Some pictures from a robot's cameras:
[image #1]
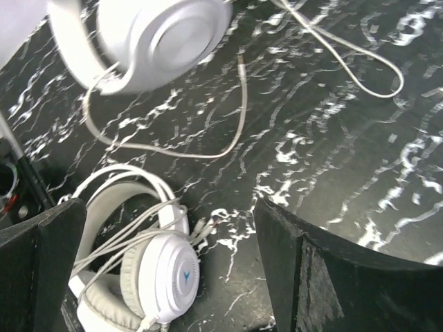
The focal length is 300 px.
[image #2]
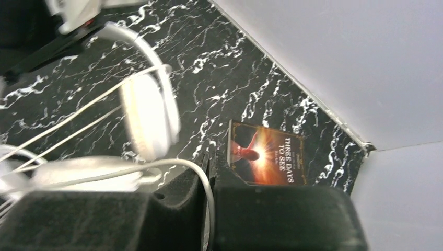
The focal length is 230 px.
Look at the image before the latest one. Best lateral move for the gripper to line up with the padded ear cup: left.
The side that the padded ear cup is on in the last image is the left.
